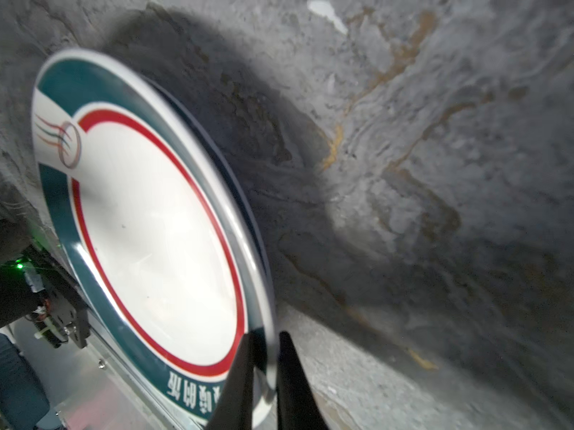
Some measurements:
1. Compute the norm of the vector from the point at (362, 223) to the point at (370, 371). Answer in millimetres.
They're about 60 mm apart.
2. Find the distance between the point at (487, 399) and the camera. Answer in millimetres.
Maybe 86 mm.
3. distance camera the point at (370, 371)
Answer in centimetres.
Around 10.3 cm.
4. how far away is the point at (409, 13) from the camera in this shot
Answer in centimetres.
Estimated at 6.3 cm.
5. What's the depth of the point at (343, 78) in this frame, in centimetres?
The camera is 7.4 cm from the point at (343, 78).
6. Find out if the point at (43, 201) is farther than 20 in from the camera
no
